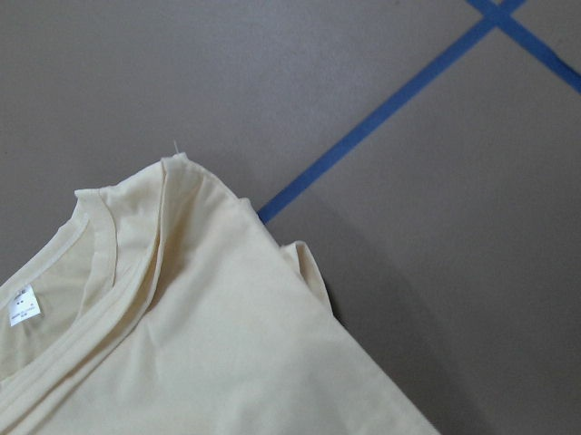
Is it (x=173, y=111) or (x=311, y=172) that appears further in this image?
(x=173, y=111)

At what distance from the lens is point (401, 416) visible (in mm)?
222

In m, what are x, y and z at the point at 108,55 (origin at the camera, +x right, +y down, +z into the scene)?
(-0.145, -0.127, 0.332)

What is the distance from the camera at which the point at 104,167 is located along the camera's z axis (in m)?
0.312

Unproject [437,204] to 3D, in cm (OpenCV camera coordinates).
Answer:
(8.6, -0.7, 24.8)

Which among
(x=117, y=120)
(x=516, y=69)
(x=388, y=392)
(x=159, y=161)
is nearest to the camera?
(x=388, y=392)

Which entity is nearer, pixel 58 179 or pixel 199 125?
pixel 199 125

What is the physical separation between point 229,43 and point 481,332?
0.829ft

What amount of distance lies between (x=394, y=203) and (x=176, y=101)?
0.570ft

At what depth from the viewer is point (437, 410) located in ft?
0.743

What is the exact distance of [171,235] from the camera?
0.266m

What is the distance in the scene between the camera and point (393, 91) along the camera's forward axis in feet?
0.878

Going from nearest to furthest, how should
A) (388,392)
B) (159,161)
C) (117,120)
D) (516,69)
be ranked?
1. (388,392)
2. (516,69)
3. (159,161)
4. (117,120)

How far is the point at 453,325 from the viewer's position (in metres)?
0.233

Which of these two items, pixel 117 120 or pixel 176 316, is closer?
pixel 176 316

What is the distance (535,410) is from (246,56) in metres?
0.280

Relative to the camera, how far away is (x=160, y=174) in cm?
28.0

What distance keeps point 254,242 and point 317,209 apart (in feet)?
0.148

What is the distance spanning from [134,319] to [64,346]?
0.062 metres

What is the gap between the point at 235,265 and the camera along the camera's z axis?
0.255m

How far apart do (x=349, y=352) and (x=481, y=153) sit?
0.138m

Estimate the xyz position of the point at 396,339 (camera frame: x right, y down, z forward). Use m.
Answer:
(0.060, 0.070, 0.239)

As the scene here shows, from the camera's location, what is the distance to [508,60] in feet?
0.829
